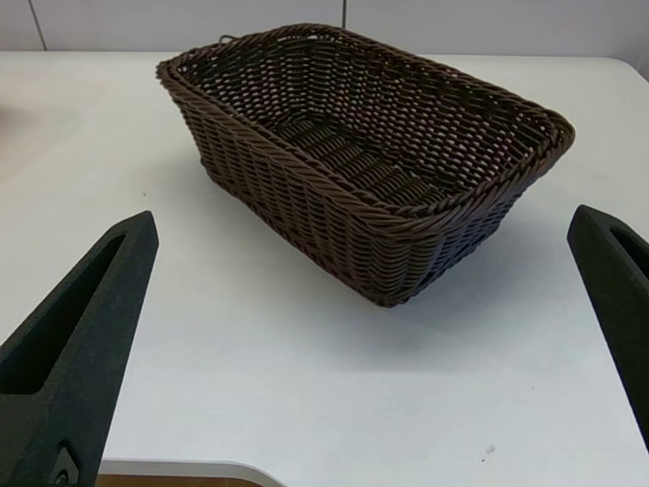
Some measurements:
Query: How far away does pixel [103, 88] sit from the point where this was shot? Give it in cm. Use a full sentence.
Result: In camera coordinates, pixel [103, 88] has a depth of 62.0 centimetres.
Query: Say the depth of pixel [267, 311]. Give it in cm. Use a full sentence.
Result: From the viewpoint of this photo, pixel [267, 311] is 33.9 centimetres away.
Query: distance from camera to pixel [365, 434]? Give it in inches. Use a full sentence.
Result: The distance between the lens and pixel [365, 434] is 10.7 inches.
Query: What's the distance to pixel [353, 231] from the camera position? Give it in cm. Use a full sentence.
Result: Pixel [353, 231] has a depth from the camera of 30.4 centimetres.
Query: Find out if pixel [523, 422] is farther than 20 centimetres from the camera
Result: yes
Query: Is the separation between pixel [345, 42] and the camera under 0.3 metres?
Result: no
